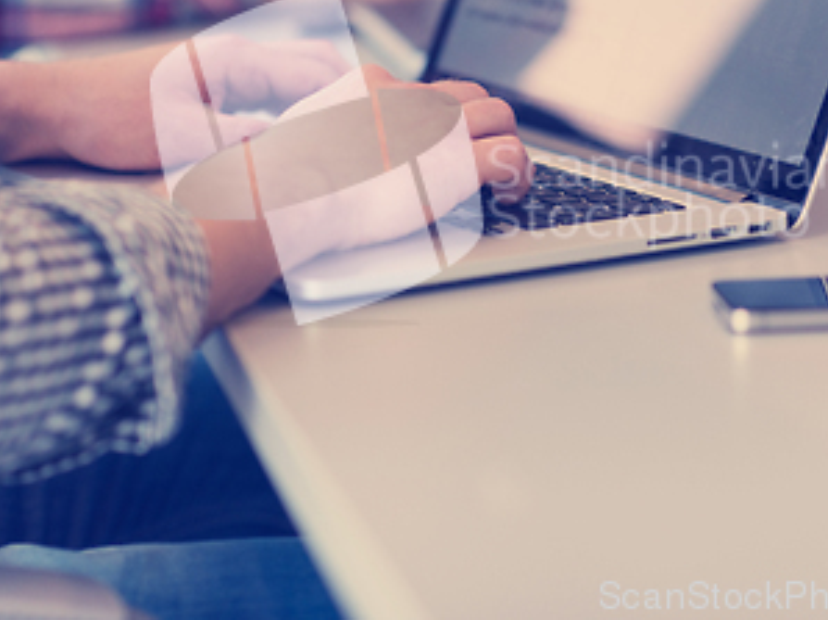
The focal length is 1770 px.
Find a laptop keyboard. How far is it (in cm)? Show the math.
Position in the image: (562, 204)
Opposite edges: (443, 221), (684, 207)
Span in pixels = √((684 - 443)² + (221 - 207)²) = 241 px
Physical span ≈ 10.3 cm
Distance from the camera = focal length · physical span / span in pixels = 1770 · 10.3 / 241 = 75.6 cm
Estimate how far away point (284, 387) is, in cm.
62.0
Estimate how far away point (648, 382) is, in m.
0.622
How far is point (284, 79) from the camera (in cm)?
83.6
